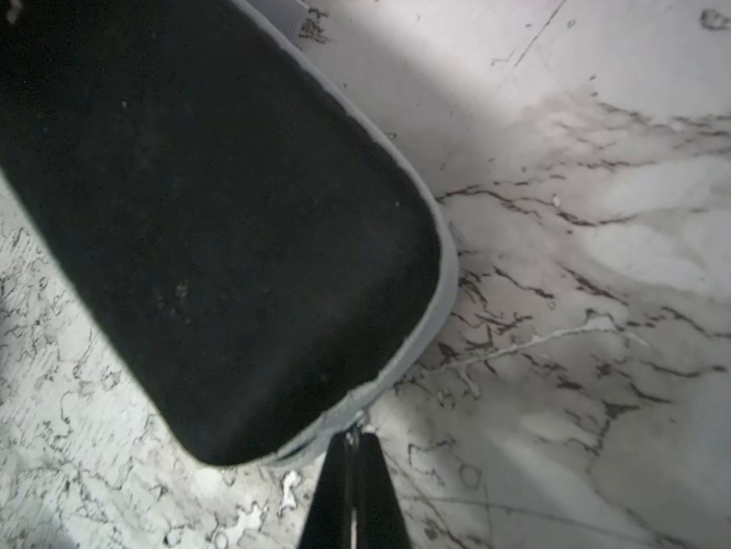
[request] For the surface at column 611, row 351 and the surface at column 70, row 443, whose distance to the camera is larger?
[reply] the surface at column 70, row 443
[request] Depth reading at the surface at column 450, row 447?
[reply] 4.6in
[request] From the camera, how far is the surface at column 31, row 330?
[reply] 6.9in
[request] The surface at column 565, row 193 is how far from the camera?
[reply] 4.3in
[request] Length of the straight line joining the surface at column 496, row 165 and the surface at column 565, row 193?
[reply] 0.8in
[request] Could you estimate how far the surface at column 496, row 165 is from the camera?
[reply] 4.6in
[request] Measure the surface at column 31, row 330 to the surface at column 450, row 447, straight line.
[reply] 7.1in
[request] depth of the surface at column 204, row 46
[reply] 3.9in
